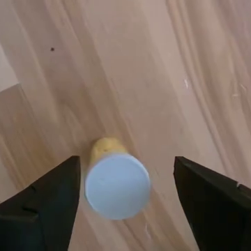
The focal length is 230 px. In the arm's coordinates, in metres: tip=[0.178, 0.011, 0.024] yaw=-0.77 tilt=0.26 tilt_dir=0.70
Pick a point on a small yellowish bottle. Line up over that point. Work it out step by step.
Small yellowish bottle: at (116, 183)
Spot straight below the gripper: (131, 164)
Offset right in the image ≈ -0.009 m
Offset up in the image ≈ -0.001 m
Image right, in the arm's axes = (cos(yaw), sin(yaw)) = (cos(-0.77), sin(-0.77)) = (0.718, -0.696)
Image up, in the arm's axes = (-sin(yaw), cos(yaw)) = (0.696, 0.718)
Move = offset right × image right + offset up × image up = -0.009 × (0.718, -0.696) + (-0.001) × (0.696, 0.718) = (-0.007, 0.006) m
New position = tip + move = (0.178, 0.011) + (-0.007, 0.006) = (0.171, 0.017) m
Length of the move = √((-0.007)² + 0.006²) = 0.009 m
Lined up already (within 0.02 m)? 0.009 < 0.02, so yes
